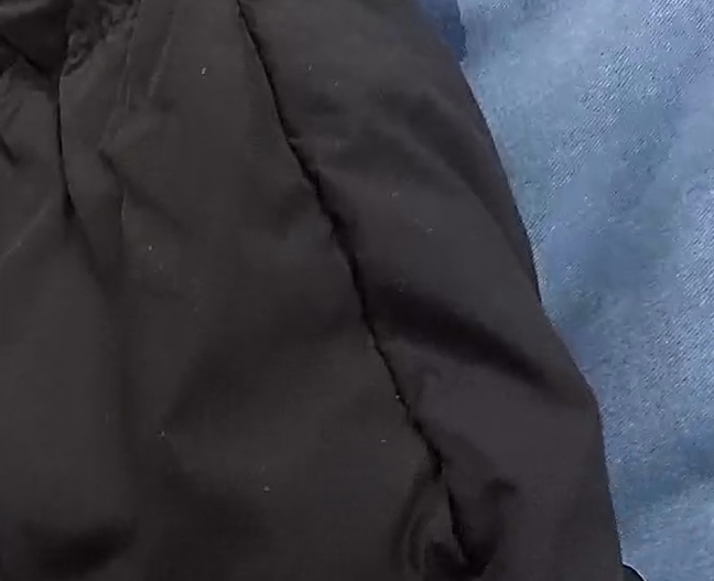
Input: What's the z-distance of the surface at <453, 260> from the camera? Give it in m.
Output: Somewhere near 0.085 metres.
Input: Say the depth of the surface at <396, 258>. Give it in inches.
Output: About 3.3 inches.
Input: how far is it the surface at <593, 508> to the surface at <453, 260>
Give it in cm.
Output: Somewhere around 3.6 centimetres.
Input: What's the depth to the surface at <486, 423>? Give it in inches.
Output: The surface at <486, 423> sits about 3.1 inches away.
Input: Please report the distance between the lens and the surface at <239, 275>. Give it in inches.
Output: 3.4 inches.
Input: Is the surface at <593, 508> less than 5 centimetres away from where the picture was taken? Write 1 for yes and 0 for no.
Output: 0
